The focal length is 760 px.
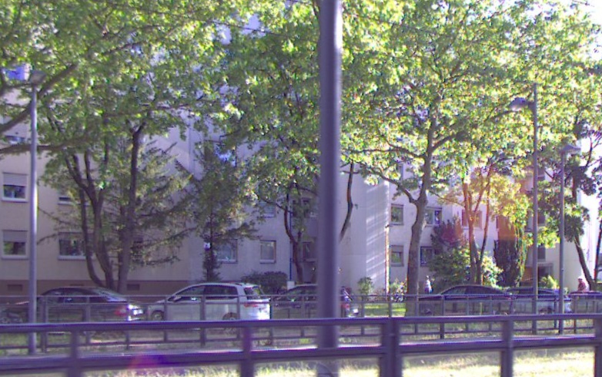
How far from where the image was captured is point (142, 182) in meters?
38.6

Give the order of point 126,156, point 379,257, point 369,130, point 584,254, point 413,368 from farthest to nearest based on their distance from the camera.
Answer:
1. point 584,254
2. point 379,257
3. point 126,156
4. point 369,130
5. point 413,368

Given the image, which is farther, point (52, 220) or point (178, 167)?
point (178, 167)

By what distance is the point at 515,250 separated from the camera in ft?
174

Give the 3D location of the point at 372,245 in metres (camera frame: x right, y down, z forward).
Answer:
(4.39, 3.36, 46.41)

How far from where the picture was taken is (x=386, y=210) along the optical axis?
2069 inches

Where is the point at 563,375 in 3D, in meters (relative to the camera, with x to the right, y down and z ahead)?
(3.83, 2.60, 10.63)

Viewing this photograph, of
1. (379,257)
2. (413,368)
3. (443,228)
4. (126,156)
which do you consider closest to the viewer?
(413,368)

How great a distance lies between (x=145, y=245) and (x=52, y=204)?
19.6ft

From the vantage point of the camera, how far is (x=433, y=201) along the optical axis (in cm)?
5527

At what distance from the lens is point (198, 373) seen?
1136 centimetres

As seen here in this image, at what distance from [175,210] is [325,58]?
135ft

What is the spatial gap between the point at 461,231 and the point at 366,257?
10499mm

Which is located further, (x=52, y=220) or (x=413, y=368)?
(x=52, y=220)

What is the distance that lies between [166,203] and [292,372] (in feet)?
90.6

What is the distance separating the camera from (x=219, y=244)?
151 feet

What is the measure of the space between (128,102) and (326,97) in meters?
18.3

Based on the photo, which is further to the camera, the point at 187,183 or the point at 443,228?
the point at 443,228

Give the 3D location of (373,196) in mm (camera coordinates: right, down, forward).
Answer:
(4503, 502, 46819)

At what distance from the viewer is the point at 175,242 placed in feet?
144

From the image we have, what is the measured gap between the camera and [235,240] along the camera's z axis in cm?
4590

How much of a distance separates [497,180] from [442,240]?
20.6ft

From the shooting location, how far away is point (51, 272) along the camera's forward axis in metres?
40.0
